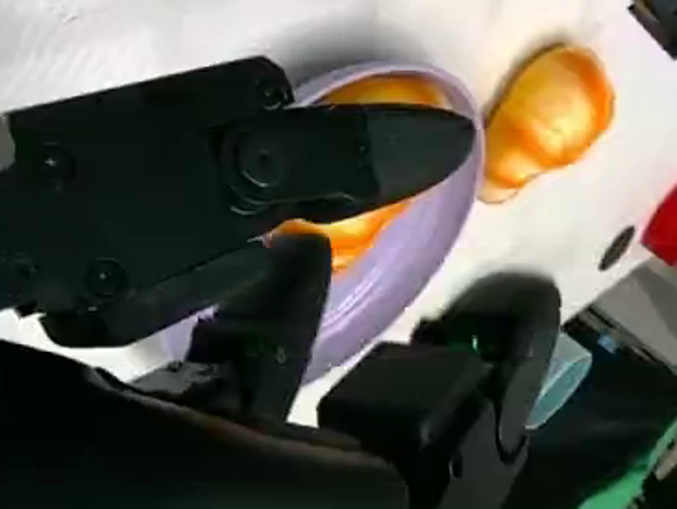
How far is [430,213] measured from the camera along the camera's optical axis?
414 millimetres

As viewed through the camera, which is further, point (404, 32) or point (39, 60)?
point (404, 32)

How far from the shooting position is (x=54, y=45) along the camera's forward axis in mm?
238

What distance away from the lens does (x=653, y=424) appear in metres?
1.09

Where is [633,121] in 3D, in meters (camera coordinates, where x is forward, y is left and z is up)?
(0.560, -0.232, 0.106)

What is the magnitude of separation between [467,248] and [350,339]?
121 millimetres

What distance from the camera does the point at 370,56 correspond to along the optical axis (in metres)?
0.33

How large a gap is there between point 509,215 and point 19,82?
13.83 inches

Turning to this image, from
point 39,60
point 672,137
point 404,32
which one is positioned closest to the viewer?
point 39,60

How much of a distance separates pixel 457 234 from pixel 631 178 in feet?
0.94

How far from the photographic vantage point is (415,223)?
415mm

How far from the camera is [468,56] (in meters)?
0.38

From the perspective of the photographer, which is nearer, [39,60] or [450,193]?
[39,60]

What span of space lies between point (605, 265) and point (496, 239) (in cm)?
26.0

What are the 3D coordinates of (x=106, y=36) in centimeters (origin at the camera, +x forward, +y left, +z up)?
(24.7, 7.3, 6.9)

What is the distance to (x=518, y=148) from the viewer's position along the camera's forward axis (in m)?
0.41

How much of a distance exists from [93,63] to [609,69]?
358 millimetres

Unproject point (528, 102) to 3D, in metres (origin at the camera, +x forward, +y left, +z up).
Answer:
(0.403, -0.106, 0.085)

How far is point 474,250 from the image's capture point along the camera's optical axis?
50.9cm

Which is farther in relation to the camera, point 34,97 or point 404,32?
point 404,32

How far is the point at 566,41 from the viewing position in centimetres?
43.0

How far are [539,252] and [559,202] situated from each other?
0.165 feet

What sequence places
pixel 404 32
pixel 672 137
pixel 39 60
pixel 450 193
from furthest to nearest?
pixel 672 137, pixel 450 193, pixel 404 32, pixel 39 60
